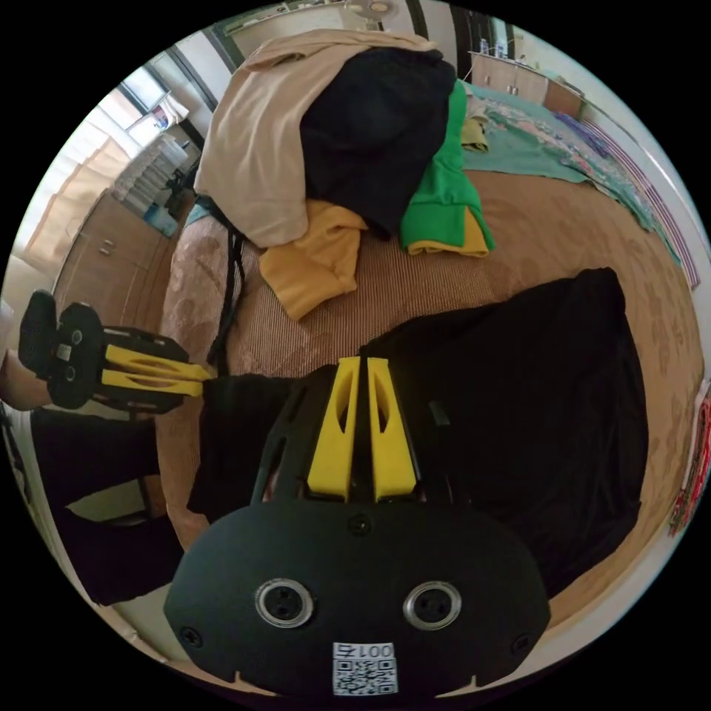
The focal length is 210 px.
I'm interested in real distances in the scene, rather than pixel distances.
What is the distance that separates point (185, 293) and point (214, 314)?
120 mm

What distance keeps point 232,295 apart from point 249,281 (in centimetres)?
4.6

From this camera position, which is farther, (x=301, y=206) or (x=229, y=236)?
(x=229, y=236)

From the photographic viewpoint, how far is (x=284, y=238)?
29.2 centimetres

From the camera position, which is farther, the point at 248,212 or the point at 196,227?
the point at 196,227

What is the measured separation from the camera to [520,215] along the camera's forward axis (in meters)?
0.324

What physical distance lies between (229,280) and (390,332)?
1.101 feet

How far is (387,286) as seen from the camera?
0.335 m

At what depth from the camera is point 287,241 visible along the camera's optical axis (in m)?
0.295

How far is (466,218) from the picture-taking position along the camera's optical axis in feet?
0.976

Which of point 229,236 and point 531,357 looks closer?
point 531,357

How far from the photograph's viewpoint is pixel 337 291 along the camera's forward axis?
1.083ft

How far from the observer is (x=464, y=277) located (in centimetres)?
32.1

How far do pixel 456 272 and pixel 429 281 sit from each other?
5.6 centimetres

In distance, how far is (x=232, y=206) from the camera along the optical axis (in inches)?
10.44

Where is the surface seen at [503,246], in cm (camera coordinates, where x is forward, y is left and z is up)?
(31.9, -28.4, 23.0)

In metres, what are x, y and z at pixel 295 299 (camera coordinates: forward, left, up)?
(0.330, 0.105, 0.107)

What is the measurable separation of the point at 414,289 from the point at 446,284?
0.185 feet

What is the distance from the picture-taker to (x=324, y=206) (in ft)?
0.889

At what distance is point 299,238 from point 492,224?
0.383 metres

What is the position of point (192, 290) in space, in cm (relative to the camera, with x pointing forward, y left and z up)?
(37.2, 37.4, 16.6)
